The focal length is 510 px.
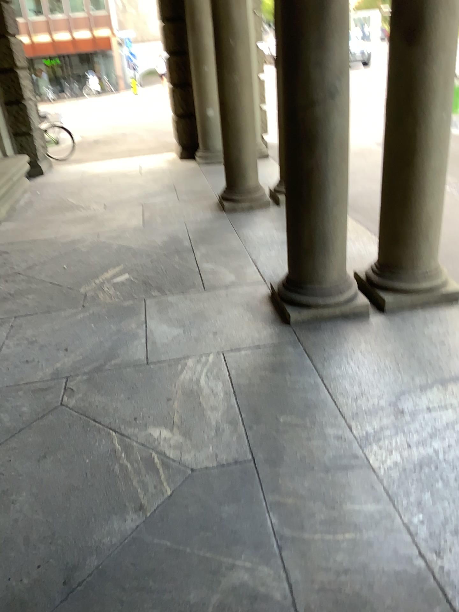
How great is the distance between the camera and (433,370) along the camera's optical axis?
280 centimetres

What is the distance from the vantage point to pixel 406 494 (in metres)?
2.08

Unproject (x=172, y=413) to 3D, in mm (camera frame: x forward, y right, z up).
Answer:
(2674, -297, -603)

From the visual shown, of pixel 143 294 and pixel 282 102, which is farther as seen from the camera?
pixel 143 294

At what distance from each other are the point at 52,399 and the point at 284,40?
7.99ft

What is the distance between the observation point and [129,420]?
2.65m

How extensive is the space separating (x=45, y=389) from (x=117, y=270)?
1.67m

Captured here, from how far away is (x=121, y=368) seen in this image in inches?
122

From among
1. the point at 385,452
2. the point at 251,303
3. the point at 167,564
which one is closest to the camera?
the point at 167,564

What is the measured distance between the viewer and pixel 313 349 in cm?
309

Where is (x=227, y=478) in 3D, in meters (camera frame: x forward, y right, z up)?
(2.25, -0.01, -0.79)

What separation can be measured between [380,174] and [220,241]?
1824 mm

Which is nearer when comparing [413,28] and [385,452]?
[385,452]

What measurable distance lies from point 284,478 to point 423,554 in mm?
614

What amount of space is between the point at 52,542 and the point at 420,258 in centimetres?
280

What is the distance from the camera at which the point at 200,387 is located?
2.85 metres

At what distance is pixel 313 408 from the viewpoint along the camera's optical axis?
8.55 ft

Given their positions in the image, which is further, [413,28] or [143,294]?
[143,294]

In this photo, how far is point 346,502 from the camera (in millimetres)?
2078

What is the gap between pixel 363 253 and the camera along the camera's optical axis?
3775 mm

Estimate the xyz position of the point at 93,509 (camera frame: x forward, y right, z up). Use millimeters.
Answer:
(2158, -576, -894)

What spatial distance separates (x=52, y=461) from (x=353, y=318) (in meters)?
2.04

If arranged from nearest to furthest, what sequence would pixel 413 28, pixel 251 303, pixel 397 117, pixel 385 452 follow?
1. pixel 385 452
2. pixel 413 28
3. pixel 397 117
4. pixel 251 303
